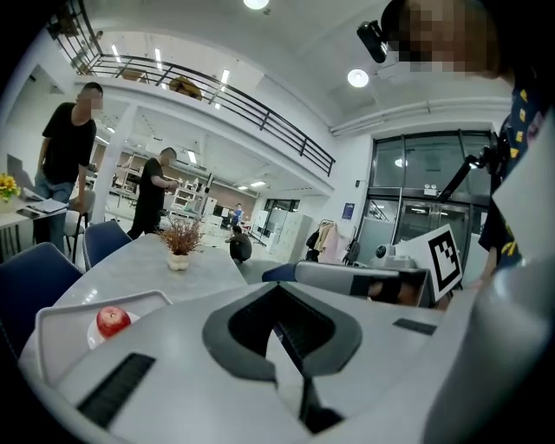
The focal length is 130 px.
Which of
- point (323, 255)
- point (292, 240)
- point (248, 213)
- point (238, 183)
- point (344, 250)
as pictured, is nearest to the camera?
point (344, 250)

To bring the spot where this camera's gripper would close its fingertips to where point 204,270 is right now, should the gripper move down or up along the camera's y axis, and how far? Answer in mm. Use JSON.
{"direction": "down", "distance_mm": 214}

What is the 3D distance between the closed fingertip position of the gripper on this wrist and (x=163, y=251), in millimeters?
840

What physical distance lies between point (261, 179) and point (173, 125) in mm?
3246

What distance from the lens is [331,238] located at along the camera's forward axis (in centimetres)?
306.7

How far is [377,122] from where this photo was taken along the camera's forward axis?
101.84 inches

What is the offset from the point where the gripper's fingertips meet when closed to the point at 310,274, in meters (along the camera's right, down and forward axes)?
(0.025, 0.000, 0.011)

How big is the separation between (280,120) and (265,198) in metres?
3.39

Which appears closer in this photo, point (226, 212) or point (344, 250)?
point (344, 250)

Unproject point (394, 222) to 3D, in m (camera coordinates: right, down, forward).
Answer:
(2.841, 0.050, 2.545)

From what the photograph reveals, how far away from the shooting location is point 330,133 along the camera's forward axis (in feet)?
12.81

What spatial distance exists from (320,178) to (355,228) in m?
1.68

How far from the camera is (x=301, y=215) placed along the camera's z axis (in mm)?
4142

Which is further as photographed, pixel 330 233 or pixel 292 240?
pixel 292 240

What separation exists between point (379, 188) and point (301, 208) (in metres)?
2.67

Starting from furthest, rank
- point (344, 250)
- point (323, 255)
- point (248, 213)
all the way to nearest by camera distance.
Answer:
point (248, 213) → point (323, 255) → point (344, 250)

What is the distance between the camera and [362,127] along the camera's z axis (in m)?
2.99

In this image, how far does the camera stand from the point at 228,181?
17.417 feet

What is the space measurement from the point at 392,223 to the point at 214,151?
17.073ft

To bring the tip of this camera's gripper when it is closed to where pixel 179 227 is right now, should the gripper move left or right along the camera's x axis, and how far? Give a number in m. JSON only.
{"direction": "left", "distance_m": 0.428}

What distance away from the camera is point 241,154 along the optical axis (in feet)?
11.12

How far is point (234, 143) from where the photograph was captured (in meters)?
2.37

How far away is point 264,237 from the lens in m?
5.63

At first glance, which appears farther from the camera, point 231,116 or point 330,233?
point 330,233

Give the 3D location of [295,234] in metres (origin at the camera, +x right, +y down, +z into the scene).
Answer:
(0.603, 0.455, 4.145)

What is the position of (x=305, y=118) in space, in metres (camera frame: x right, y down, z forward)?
(0.884, -3.087, 3.330)

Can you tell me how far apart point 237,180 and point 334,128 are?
4.16 metres
